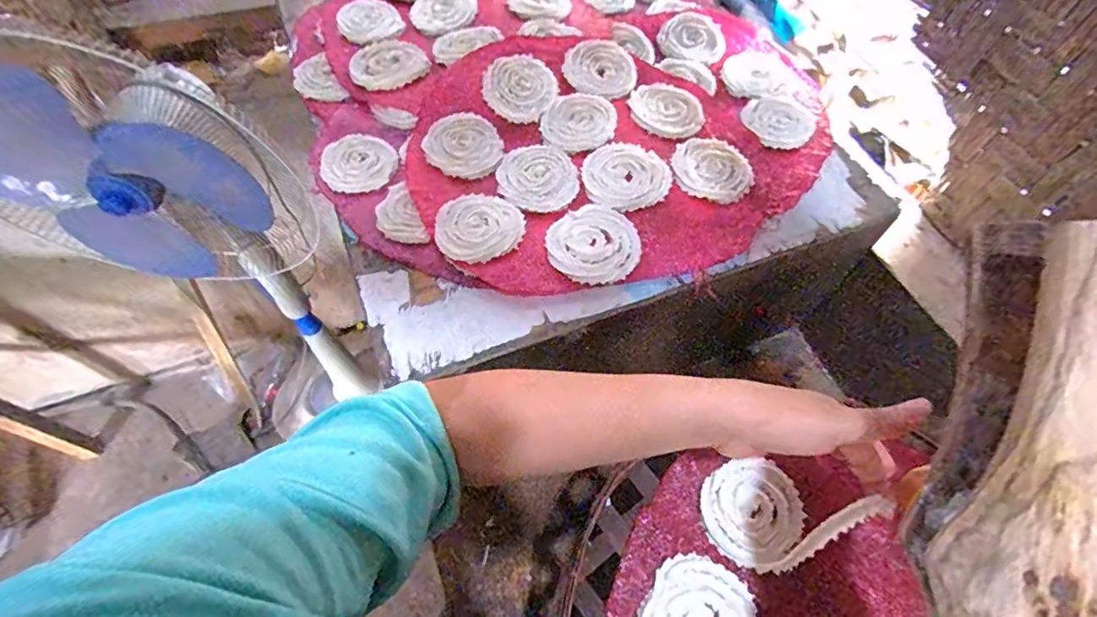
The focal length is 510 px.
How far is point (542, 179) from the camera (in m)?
0.493
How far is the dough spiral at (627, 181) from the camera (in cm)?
49.2
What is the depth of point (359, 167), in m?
0.511
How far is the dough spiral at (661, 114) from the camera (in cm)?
55.6
